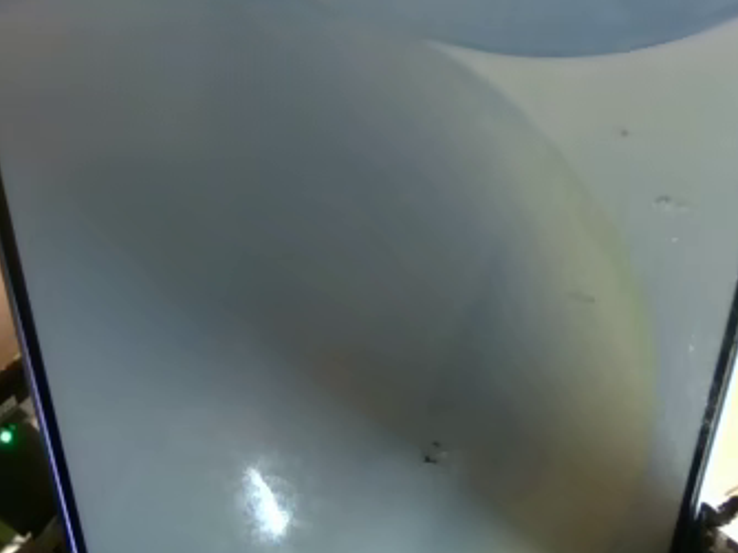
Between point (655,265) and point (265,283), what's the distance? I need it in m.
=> About 0.039 m apart.
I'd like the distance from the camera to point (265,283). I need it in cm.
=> It's about 7.2 cm away.
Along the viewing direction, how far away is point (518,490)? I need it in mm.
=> It's about 82 mm away.
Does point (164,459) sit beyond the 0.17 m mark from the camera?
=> No
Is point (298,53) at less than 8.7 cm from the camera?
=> Yes
